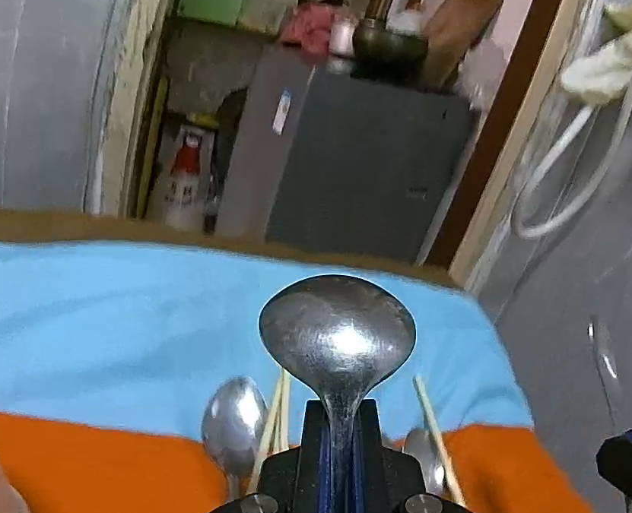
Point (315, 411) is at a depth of 0.115 meters.
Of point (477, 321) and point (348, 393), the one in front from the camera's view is point (348, 393).
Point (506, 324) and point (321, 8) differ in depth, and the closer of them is point (506, 324).
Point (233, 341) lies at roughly 0.283 meters from the camera.
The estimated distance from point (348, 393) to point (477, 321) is 0.303 meters.
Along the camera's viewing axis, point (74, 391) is 0.211 meters out.
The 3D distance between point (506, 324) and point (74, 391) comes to 0.958 meters.
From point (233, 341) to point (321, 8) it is 1.618 meters.
